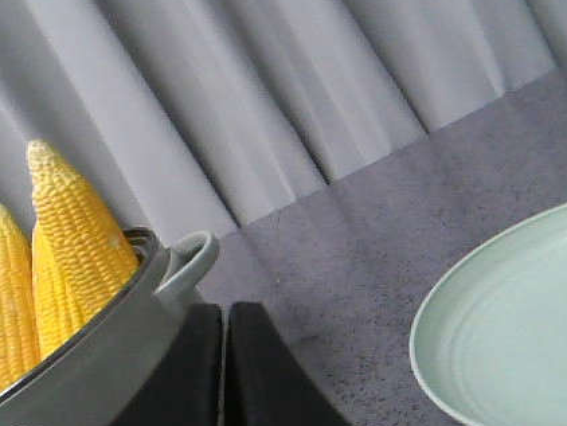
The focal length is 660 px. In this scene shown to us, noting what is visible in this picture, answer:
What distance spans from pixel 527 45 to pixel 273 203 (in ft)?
1.102

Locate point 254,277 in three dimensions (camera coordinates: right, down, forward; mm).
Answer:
(-29, 65, 670)

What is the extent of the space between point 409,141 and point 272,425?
734mm

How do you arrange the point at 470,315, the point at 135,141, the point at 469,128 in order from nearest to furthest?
the point at 470,315 < the point at 469,128 < the point at 135,141

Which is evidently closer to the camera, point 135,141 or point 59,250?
point 59,250

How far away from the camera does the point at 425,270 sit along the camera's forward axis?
0.511 metres

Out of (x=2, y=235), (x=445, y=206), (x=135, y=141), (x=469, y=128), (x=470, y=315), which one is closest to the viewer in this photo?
(x=470, y=315)

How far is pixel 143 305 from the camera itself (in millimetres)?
369

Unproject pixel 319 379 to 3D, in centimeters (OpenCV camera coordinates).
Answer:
(2.3, 11.1, 45.5)

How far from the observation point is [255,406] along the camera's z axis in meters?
0.084

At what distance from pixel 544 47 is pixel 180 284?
0.552 meters

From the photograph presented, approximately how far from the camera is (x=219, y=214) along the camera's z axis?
828 millimetres

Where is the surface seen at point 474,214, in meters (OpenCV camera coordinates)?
(0.152, 0.001, 0.551)

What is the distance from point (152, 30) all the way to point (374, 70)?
0.850 ft

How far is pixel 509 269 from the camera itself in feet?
1.400

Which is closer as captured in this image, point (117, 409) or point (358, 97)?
point (117, 409)

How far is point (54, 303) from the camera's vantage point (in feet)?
1.494

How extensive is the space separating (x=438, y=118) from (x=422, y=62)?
6.8 cm

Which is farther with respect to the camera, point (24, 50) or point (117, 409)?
point (24, 50)

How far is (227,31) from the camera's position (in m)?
0.747

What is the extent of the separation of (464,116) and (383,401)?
465mm

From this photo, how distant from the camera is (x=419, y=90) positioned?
78.4cm

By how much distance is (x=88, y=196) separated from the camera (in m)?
0.423
